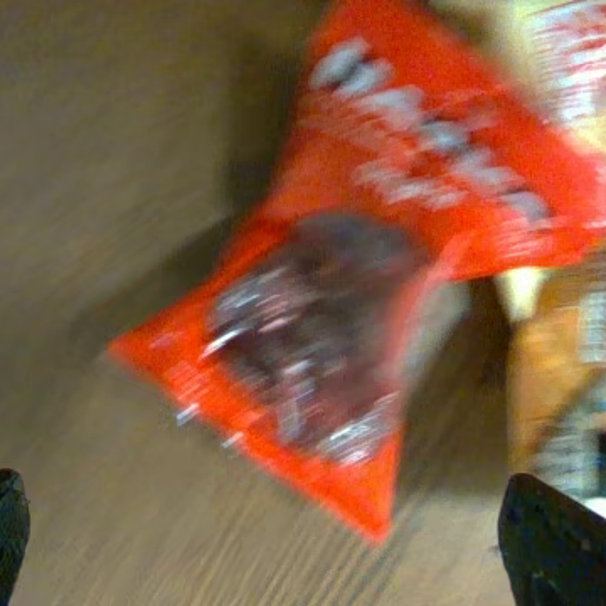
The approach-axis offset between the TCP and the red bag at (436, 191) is 9.8 centimeters.
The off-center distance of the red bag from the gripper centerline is 5.4 centimeters to the right.
